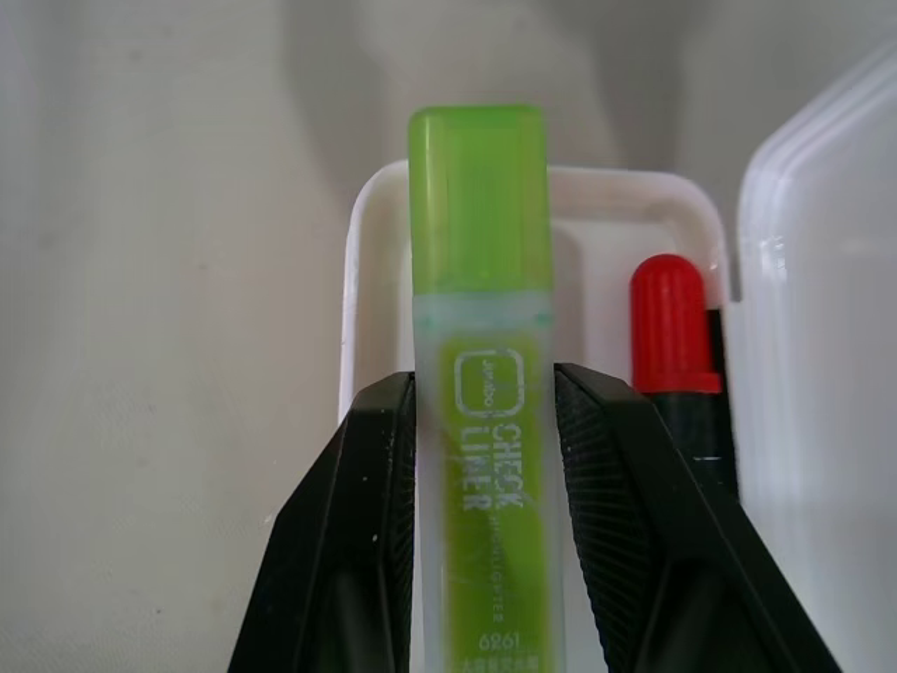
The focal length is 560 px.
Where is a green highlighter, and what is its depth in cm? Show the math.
Location: (478, 171)
Opposite edges: (417, 393), (552, 388)
Apparent size = √((552 − 417)² + (393 − 388)²) = 135 px
Physical size ≈ 2.3 cm
Distance = focal length × physical size ÷ apparent size = 560 × 2.3 ÷ 135 = 9.5 cm
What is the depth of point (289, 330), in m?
0.151
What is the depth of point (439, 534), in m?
0.091
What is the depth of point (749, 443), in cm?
14.3
